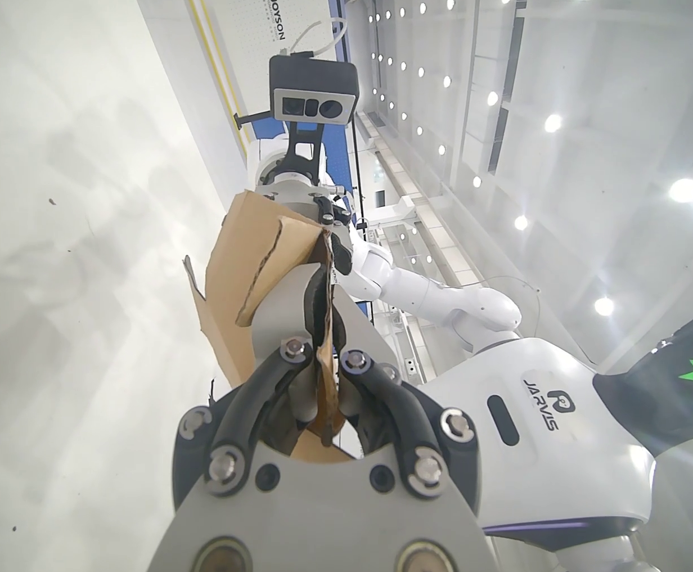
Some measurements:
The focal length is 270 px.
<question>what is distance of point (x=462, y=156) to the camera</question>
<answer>Depth: 5.354 m.</answer>
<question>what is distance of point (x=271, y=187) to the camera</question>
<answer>Depth: 0.250 m.</answer>
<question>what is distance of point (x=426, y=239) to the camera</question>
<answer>Depth: 6.500 m.</answer>
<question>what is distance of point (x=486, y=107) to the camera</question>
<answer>Depth: 4.491 m.</answer>
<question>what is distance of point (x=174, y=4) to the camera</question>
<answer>Depth: 1.666 m.</answer>
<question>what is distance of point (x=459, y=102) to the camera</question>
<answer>Depth: 4.958 m.</answer>
